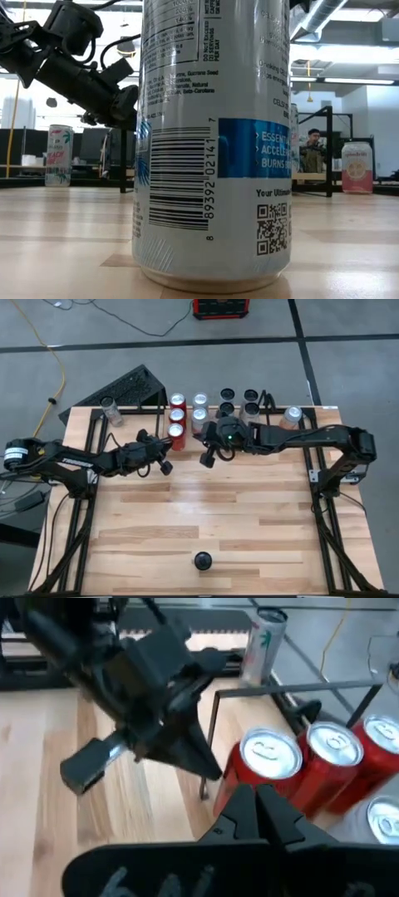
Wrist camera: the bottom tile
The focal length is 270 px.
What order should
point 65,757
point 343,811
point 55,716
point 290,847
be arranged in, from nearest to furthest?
point 290,847 → point 343,811 → point 65,757 → point 55,716

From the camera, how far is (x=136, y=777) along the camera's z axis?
0.390m

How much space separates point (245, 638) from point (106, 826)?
545 millimetres

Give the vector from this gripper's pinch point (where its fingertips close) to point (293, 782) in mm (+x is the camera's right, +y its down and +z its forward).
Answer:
(57, 10, 113)

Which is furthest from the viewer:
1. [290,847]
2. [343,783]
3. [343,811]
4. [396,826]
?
[343,811]

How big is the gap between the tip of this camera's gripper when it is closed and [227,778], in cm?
13.9

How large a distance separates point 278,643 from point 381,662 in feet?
9.019

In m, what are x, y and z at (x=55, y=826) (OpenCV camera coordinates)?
(-0.168, 0.093, 0.334)

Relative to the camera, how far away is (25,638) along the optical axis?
53.2cm

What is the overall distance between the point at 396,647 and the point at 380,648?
27.7 cm

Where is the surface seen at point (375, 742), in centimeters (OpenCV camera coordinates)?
(17.1, -0.5, 24.4)

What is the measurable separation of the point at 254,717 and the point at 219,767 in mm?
259

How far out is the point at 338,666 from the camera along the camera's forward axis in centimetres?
236.2

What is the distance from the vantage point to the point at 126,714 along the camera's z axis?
8.92 inches

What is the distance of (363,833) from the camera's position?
0.618ft

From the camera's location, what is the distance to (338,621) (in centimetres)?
306.3

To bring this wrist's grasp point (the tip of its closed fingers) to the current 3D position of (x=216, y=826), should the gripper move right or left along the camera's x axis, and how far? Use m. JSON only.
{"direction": "left", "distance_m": 0.018}

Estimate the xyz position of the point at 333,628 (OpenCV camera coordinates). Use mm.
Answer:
(1519, -1360, 2918)

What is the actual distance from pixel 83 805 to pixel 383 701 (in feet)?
7.934

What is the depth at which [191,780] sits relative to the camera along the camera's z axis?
0.395 meters

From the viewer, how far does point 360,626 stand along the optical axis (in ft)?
9.981

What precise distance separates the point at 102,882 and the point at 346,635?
3.504m

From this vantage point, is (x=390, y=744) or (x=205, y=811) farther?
(x=205, y=811)

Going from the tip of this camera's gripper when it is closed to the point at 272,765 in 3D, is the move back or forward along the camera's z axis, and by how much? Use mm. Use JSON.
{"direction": "forward", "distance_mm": 104}

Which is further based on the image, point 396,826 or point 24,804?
point 24,804

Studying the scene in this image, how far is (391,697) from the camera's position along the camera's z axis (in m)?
2.116
